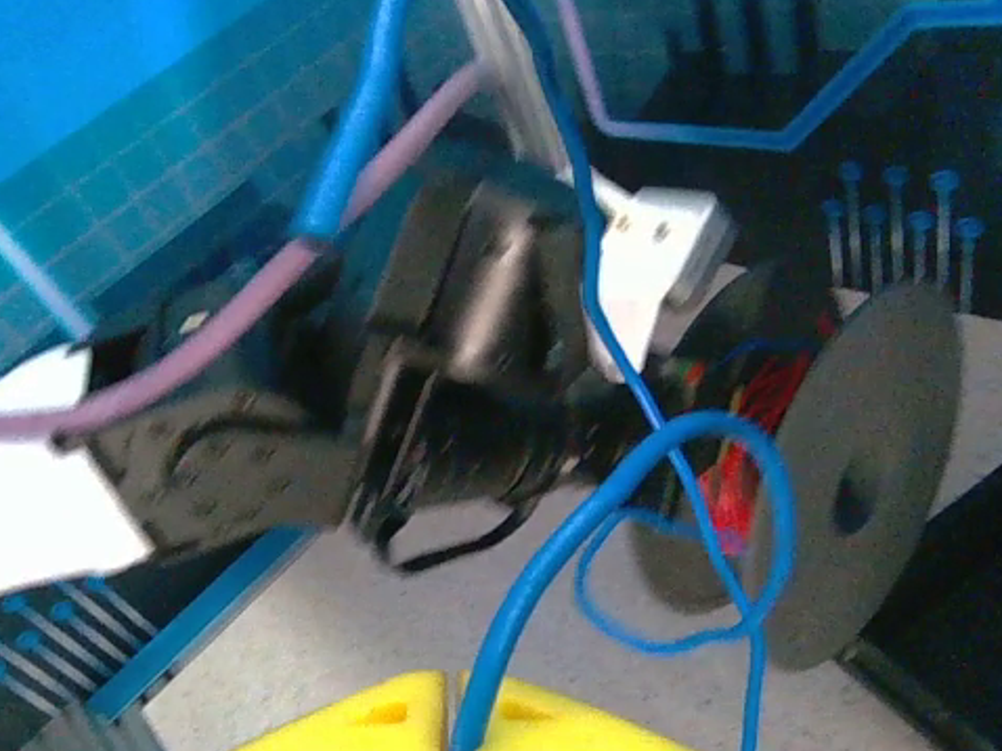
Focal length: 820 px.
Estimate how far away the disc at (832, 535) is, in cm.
39.1
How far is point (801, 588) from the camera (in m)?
0.386
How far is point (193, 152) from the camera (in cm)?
68.8
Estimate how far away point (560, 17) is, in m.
0.790
